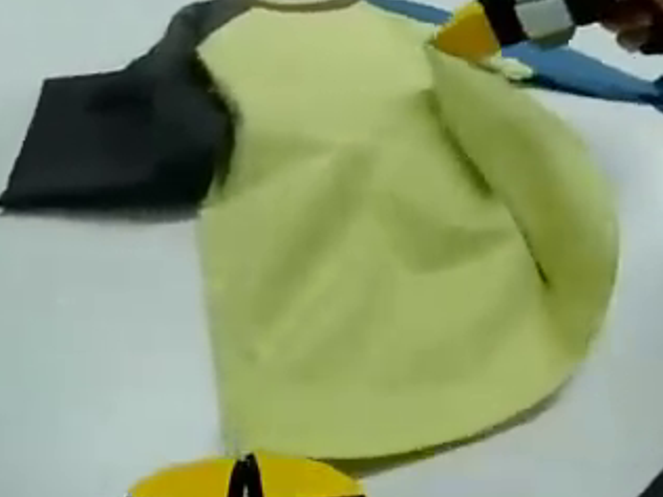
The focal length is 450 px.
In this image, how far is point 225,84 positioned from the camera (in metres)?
0.275

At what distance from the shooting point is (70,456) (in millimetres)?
129

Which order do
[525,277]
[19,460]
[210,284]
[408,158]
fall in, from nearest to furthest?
[19,460], [210,284], [525,277], [408,158]

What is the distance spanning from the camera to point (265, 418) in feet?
0.499

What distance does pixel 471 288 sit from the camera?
0.201 metres

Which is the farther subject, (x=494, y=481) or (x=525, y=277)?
(x=525, y=277)

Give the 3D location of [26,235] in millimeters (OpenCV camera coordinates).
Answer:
(-152, -7, 186)

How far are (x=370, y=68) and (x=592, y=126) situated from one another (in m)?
0.206

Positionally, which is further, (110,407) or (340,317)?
(340,317)

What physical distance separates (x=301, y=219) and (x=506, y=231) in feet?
0.353

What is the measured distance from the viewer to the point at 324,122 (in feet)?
0.861

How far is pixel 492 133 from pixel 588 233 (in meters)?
0.082

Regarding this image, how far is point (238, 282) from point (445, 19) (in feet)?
1.258

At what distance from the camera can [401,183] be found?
23.7 cm

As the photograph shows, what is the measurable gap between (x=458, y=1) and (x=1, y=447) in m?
0.608

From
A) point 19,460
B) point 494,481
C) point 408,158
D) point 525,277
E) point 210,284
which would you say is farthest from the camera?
point 408,158

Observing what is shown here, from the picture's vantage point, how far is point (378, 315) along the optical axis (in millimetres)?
186

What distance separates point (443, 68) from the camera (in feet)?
0.872

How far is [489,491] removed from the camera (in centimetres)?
14.6

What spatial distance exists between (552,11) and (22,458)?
35.9cm

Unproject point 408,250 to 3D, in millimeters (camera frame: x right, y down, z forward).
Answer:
(37, 1, 210)

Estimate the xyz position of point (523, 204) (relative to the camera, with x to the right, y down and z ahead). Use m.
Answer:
(0.105, -0.024, 0.224)

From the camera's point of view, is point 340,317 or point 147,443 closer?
point 147,443
